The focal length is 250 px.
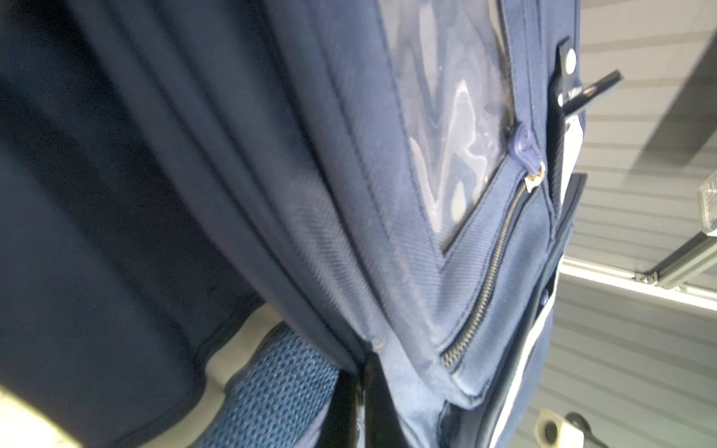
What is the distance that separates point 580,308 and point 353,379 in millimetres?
885

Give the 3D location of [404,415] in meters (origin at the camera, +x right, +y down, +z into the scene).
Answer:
(0.021, 0.081, 0.112)

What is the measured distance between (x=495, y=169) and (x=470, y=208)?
32mm

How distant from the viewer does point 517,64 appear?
123 mm

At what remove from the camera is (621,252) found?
629 millimetres

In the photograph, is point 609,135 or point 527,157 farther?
point 609,135

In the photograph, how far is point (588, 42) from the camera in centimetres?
35.5

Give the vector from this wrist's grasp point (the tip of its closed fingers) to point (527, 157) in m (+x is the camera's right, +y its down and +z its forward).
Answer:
(0.096, -0.085, 0.046)

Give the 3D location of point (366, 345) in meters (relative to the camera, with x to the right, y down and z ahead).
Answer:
(0.003, 0.040, 0.087)

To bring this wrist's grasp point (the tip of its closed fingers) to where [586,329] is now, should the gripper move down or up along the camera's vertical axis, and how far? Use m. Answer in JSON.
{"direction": "down", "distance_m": 0.214}

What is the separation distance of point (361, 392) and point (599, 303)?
903 millimetres

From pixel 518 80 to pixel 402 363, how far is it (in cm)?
13.9

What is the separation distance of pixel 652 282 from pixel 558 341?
26.2 centimetres

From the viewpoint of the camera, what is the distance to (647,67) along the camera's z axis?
1.137 feet

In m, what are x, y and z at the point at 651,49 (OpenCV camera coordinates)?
(0.390, -0.216, 0.332)

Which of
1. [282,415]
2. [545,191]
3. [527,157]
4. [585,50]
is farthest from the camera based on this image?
[585,50]

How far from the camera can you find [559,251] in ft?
0.644

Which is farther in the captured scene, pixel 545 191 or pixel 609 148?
pixel 609 148

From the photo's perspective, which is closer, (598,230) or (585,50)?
(585,50)

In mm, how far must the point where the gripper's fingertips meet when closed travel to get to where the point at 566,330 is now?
845

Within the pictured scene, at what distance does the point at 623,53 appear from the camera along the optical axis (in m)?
0.347

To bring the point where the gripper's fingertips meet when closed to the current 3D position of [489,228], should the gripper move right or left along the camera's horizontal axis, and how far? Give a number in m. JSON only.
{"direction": "right", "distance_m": 0.062}

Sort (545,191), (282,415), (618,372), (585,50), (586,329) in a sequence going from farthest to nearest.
(586,329)
(618,372)
(585,50)
(545,191)
(282,415)

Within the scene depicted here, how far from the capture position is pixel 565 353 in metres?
0.659

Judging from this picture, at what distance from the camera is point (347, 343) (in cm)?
8.3

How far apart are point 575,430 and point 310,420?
10.97 inches

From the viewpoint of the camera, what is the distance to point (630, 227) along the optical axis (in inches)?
21.98
